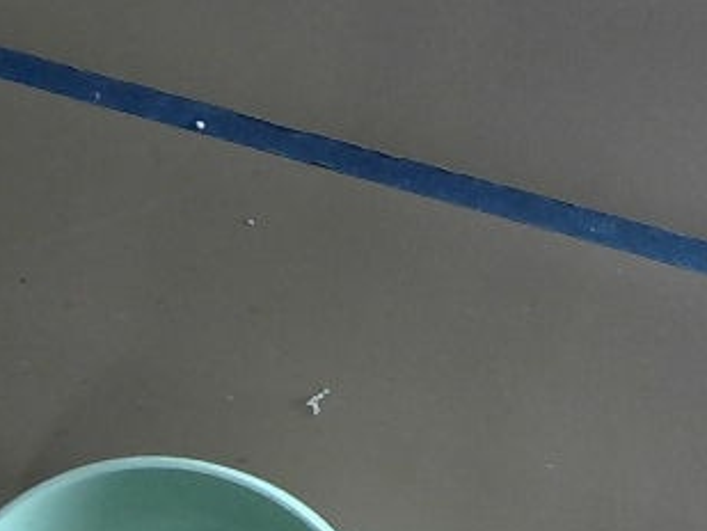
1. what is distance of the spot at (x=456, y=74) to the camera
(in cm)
33.1
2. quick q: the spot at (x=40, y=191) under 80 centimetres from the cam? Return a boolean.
true
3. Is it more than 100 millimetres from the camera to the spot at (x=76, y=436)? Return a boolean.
true
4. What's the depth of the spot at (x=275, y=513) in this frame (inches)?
11.3
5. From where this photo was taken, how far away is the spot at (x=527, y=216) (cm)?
32.6
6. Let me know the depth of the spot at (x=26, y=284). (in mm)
350
